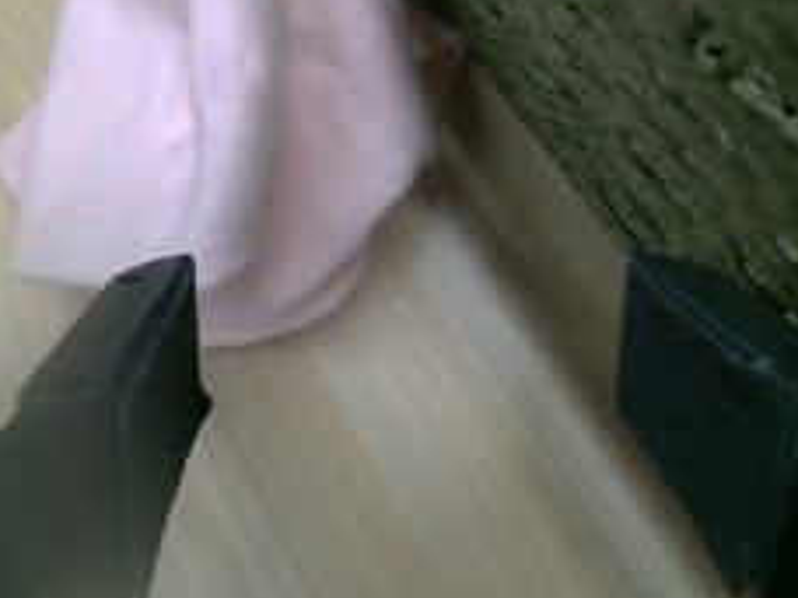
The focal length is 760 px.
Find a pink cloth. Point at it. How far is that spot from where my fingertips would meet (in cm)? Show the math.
Where the fingertips would meet: at (401, 306), depth ≈ 11.2 cm
Pink cloth: at (222, 141), depth ≈ 13.1 cm
Forward = object depth − fingertip depth = 13.1 − 11.2 = 1.9 cm
Right of the fingertips ≈ -2.9 cm
Down from the fingertips ≈ -2.7 cm
Total distance = √(forward² + right² + down²) = √(1.9² + (-2.9)² + (-2.7)²) = 4.4 cm
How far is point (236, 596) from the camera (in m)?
0.153
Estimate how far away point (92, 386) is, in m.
0.071
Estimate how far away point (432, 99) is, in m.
0.168
